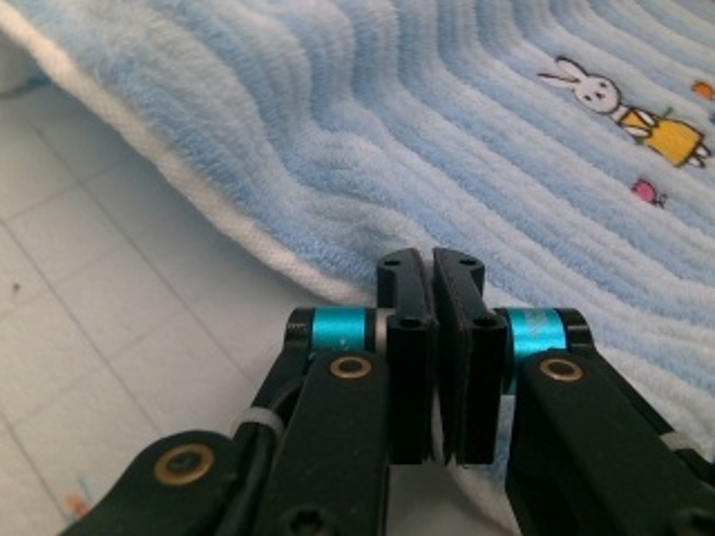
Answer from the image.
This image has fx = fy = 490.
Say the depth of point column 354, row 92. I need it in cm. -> 14.6 cm.
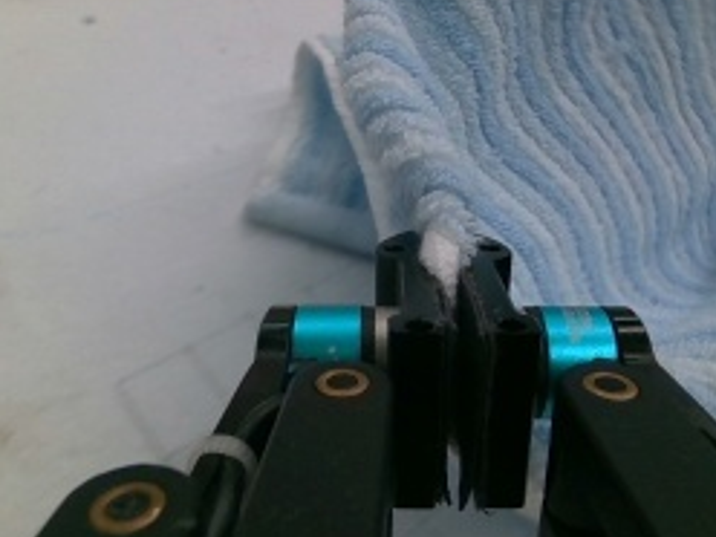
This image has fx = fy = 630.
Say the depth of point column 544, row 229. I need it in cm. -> 16.9 cm.
